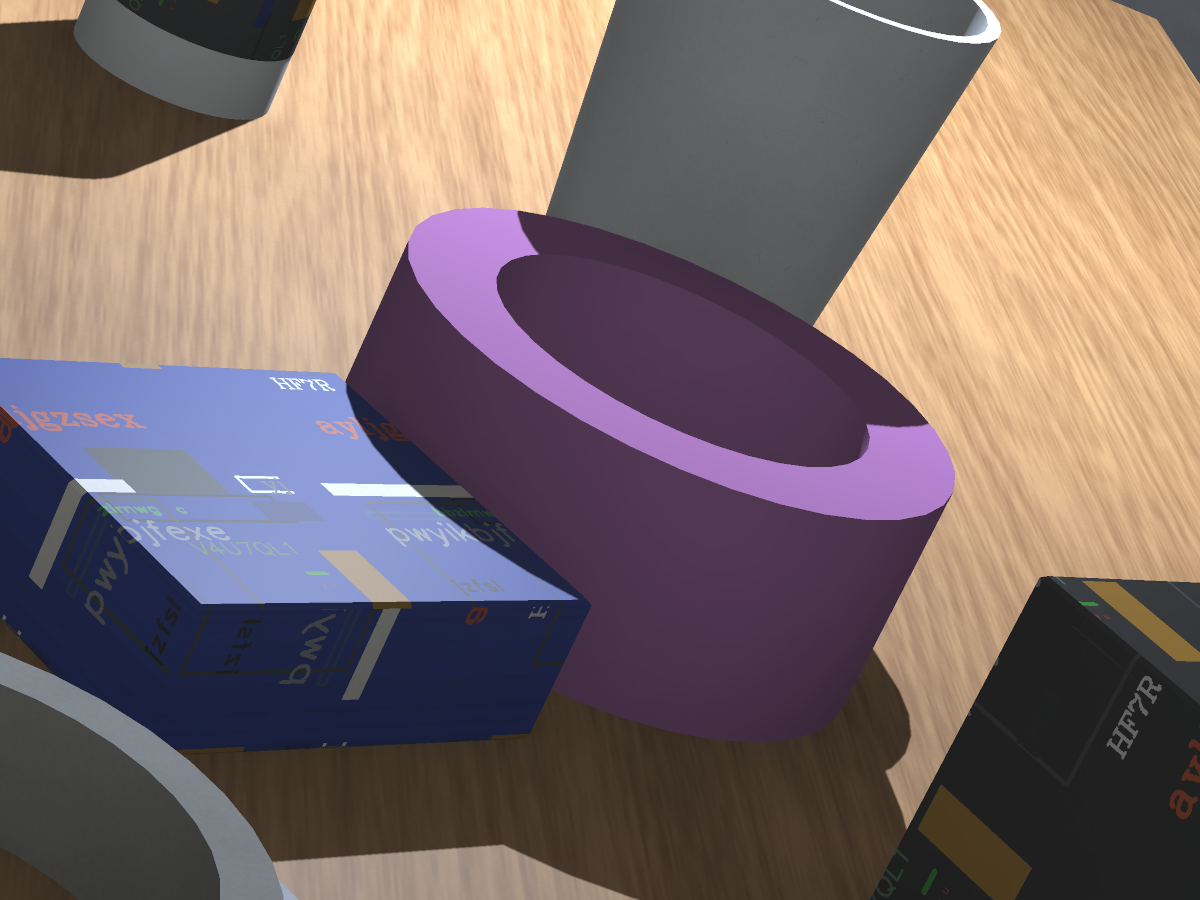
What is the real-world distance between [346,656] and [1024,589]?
0.824ft

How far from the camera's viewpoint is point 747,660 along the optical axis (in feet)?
2.41

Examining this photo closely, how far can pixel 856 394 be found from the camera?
2.589ft

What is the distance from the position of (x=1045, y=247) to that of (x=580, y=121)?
293mm

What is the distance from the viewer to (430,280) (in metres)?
0.74

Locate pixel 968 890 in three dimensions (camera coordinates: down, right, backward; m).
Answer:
(0.071, 0.059, -0.664)

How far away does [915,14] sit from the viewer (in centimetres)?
87.3

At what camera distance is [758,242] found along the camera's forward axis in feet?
2.74

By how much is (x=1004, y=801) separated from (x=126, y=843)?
149 mm

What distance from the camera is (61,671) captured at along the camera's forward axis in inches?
25.76

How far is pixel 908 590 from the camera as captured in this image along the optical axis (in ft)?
2.78

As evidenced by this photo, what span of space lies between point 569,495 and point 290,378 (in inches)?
2.14

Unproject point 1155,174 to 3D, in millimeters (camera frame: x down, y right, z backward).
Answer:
(-83, 167, -1240)

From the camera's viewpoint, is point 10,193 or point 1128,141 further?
point 1128,141

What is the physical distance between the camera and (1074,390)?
101.6 centimetres

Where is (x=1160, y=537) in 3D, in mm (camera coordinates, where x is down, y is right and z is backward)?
(20, 128, -945)

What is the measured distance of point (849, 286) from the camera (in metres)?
1.01

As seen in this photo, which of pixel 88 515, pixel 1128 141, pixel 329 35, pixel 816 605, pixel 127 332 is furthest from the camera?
pixel 1128 141

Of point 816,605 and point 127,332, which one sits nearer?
point 816,605

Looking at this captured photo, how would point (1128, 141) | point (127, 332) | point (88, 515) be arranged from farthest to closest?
1. point (1128, 141)
2. point (127, 332)
3. point (88, 515)

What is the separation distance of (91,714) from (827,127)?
0.901 feet

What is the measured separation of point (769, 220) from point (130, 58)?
0.556ft

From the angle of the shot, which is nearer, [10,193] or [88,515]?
[88,515]
